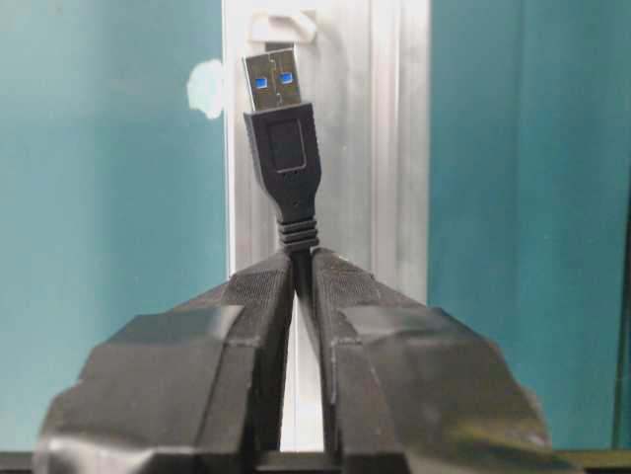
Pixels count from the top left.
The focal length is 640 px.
I want to know how far the point at (440, 84) is from the point at (24, 208).
[A] 26.0 cm
[B] 14.0 cm
[C] 89.3 cm
[D] 48.2 cm
Answer: [B] 14.0 cm
The point at (440, 84) — depth?
[A] 39.6 cm
[B] 11.8 cm
[C] 21.6 cm
[D] 6.4 cm
Answer: [C] 21.6 cm
What distance is the point at (16, 324) from the camera at?
[A] 64.8 cm
[B] 20.1 cm
[C] 36.1 cm
Answer: [B] 20.1 cm
Distance of the point at (330, 161) from the lens?
[A] 19.8 cm
[B] 34.8 cm
[C] 11.3 cm
Answer: [A] 19.8 cm
How far away does the point at (169, 249) sit from the point where this was shot?
[A] 43.9 cm
[B] 20.7 cm
Answer: [B] 20.7 cm
